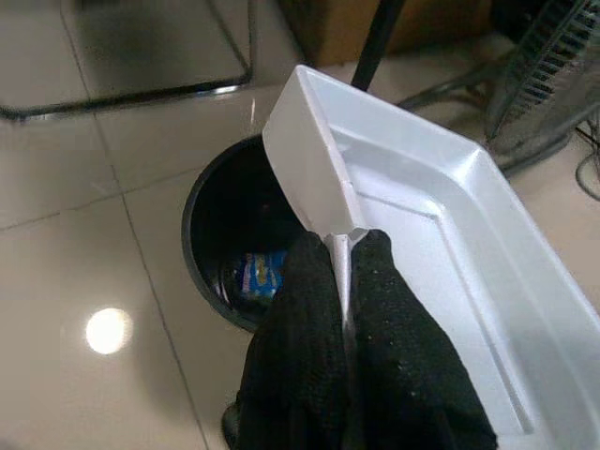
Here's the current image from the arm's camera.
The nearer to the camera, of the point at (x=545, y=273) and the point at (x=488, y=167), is the point at (x=545, y=273).
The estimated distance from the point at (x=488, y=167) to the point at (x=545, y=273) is 2.3 inches.
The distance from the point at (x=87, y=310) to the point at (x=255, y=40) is 25.0 inches.
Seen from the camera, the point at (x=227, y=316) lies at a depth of 15.8 inches.
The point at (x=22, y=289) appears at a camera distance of 25.3 inches.
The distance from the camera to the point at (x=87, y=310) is 25.4 inches.
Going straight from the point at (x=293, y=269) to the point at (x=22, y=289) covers 29.4 inches.
